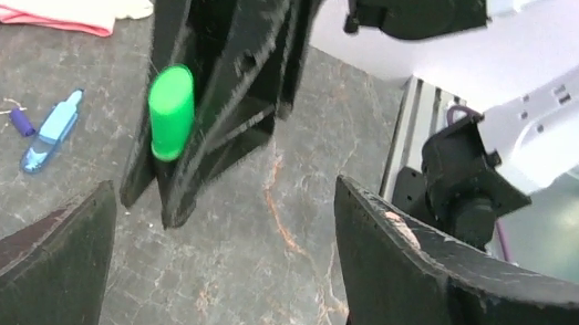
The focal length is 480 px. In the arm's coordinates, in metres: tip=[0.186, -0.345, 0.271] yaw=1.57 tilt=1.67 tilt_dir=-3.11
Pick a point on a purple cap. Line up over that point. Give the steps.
Purple cap: at (19, 119)
Going straight down, the gripper lands: below the picture
Offset right in the picture ≈ -0.147 m
Offset up in the picture ≈ 0.243 m
Picture right, in the arm's axes = (cos(yaw), sin(yaw)) = (cos(1.57), sin(1.57)) = (0.001, 1.000)
Picture up, in the arm's axes = (-sin(yaw), cos(yaw)) = (-1.000, 0.001)
Move = offset right × picture right + offset up × picture up = -0.147 × (0.001, 1.000) + 0.243 × (-1.000, 0.001) = (-0.243, -0.147) m
New position = tip + move = (0.186, -0.345) + (-0.243, -0.147) = (-0.057, -0.492) m
Length of the move = √((-0.243)² + (-0.147)²) = 0.284 m
Lined up already (within 0.02 m)? 0.284 ≥ 0.02, so no
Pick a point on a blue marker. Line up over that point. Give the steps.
Blue marker: at (55, 128)
Going straight down, the gripper lands: below the picture
Offset right in the picture ≈ -0.111 m
Offset up in the picture ≈ 0.236 m
Picture right, in the arm's axes = (cos(yaw), sin(yaw)) = (cos(1.57), sin(1.57)) = (0.001, 1.000)
Picture up, in the arm's axes = (-sin(yaw), cos(yaw)) = (-1.000, 0.001)
Move = offset right × picture right + offset up × picture up = -0.111 × (0.001, 1.000) + 0.236 × (-1.000, 0.001) = (-0.236, -0.111) m
New position = tip + move = (0.186, -0.345) + (-0.236, -0.111) = (-0.050, -0.456) m
Length of the move = √((-0.236)² + (-0.111)²) = 0.261 m
Lined up already (within 0.02 m)? 0.261 ≥ 0.02, so no
